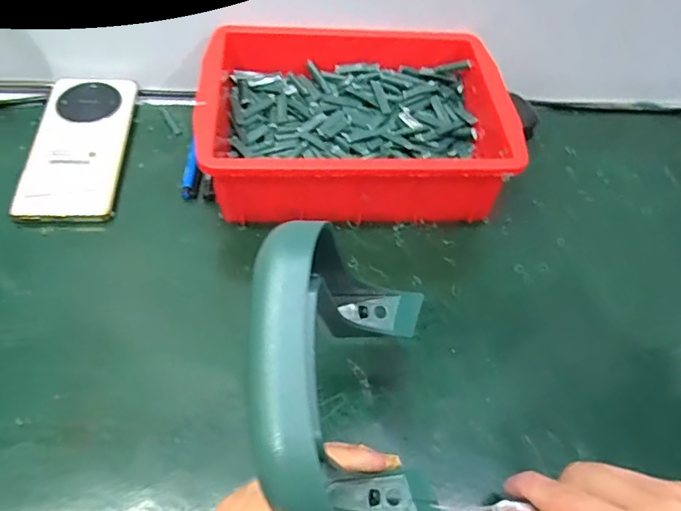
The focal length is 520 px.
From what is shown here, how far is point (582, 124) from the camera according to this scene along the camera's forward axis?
1.722 ft

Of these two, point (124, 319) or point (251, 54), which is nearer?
point (124, 319)

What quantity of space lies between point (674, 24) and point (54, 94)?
67.8cm

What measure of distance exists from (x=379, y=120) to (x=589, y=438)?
308 millimetres

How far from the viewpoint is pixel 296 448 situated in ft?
0.512

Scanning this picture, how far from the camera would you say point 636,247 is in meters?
0.447

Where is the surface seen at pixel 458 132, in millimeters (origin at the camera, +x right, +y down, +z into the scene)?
(106, -110, 469)

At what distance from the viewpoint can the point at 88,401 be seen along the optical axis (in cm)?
33.1

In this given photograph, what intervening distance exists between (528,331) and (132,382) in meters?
0.281

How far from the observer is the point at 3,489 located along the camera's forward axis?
294mm

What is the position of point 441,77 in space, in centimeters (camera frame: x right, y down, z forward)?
(9.7, -17.0, 50.2)

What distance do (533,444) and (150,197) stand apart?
13.50 inches

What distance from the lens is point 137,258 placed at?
40.0 cm

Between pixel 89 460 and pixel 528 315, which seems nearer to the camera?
pixel 89 460

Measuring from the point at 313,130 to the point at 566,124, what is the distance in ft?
0.845

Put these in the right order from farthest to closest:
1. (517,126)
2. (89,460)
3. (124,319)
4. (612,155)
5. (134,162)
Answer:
(612,155), (134,162), (517,126), (124,319), (89,460)

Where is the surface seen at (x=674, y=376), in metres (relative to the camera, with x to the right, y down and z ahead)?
(0.236, 0.086, 0.371)

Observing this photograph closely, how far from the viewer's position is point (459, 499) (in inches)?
12.25

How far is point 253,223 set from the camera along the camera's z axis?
1.395 feet

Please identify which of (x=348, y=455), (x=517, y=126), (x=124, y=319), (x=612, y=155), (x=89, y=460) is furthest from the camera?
(x=612, y=155)

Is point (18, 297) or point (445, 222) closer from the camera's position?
point (18, 297)

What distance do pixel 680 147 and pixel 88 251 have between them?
547 millimetres

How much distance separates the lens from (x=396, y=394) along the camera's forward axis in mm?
349
